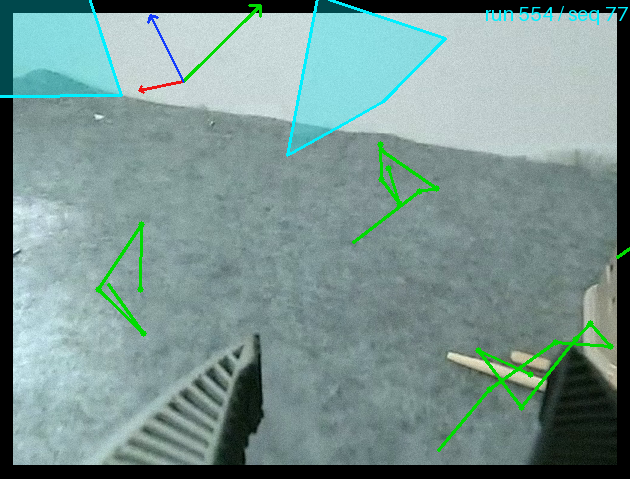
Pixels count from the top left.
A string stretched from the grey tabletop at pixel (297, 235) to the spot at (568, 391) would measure 0.203 metres.
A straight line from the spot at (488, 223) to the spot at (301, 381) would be 0.144 metres long.
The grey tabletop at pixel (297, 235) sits 0.294 metres from the camera.
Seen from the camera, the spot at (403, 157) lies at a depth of 0.350 metres.
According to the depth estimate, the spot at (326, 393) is 0.224 metres from the camera.
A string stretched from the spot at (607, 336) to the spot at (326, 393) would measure 0.123 metres.
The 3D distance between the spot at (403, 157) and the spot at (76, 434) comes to 0.242 metres.
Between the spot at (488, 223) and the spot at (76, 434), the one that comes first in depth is the spot at (76, 434).
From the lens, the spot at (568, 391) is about 0.103 metres away.
